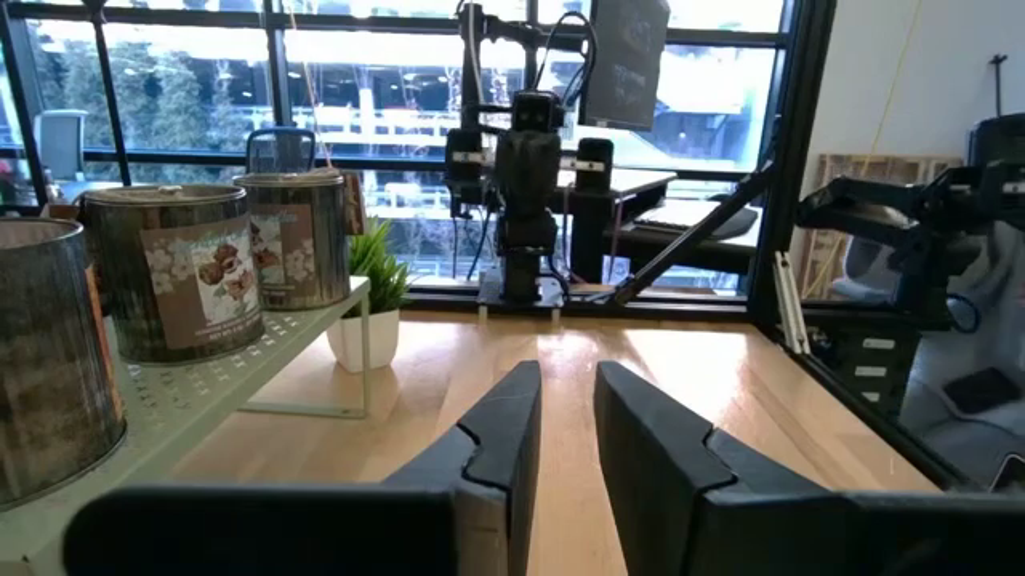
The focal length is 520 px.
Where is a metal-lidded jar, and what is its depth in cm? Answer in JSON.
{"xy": [297, 200], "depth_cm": 35.7}
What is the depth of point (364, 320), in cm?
49.9
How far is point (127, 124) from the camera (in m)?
3.42
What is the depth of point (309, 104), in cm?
334.5
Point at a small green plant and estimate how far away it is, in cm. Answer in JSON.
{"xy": [375, 264], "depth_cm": 55.7}
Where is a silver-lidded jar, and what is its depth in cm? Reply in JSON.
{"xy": [61, 418], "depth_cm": 18.3}
